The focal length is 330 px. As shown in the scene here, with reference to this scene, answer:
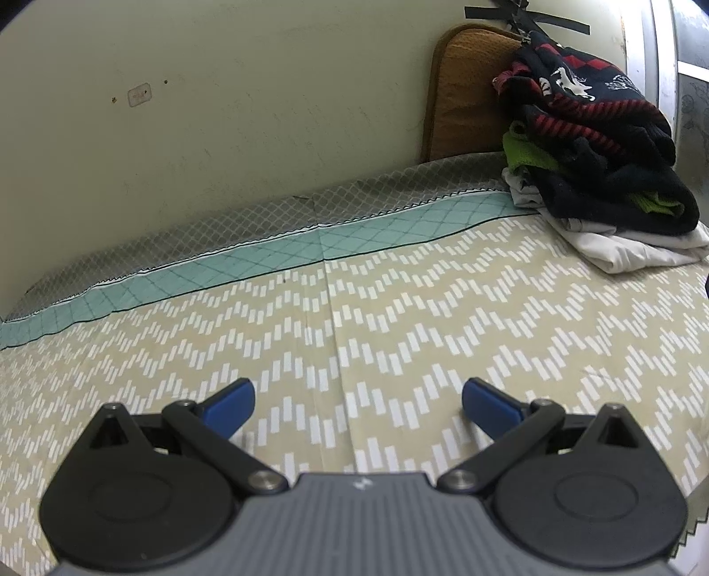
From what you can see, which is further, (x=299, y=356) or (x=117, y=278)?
(x=117, y=278)

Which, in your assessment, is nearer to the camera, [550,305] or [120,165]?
[550,305]

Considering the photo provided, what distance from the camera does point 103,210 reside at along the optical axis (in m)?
0.35

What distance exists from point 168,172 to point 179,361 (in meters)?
0.28

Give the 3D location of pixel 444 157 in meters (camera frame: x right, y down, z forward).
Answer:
(0.106, -0.186, 0.390)

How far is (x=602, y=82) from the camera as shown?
0.693 feet

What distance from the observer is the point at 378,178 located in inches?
15.67

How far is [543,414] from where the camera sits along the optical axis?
8.1 cm

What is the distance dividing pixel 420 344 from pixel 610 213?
0.22m

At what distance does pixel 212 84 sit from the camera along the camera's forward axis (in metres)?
0.30

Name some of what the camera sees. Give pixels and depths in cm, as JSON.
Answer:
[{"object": "orange cushion", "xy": [465, 93], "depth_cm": 33.5}, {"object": "zigzag bedspread", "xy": [399, 318], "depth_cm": 22.4}]

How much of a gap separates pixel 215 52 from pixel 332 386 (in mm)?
391

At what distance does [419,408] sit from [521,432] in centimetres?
9.2

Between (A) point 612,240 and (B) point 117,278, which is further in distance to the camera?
(B) point 117,278

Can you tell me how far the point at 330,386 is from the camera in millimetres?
183

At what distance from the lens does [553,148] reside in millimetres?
250

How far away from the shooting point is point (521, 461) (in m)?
0.07

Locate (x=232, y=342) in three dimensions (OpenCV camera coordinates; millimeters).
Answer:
(-93, 29, 222)
